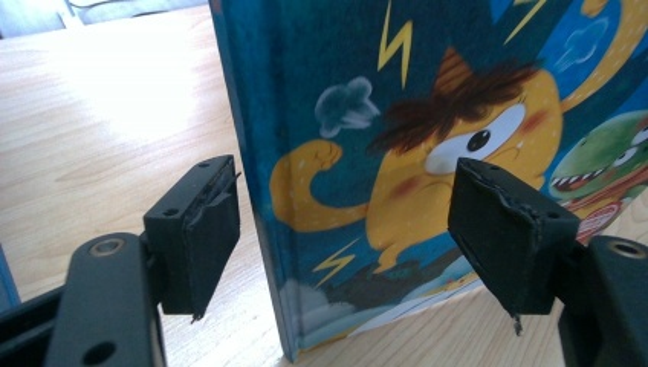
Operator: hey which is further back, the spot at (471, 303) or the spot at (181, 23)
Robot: the spot at (181, 23)
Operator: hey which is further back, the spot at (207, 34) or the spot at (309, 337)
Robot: the spot at (207, 34)
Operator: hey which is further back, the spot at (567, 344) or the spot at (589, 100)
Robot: the spot at (589, 100)
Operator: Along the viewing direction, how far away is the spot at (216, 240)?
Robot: 8.6 cm
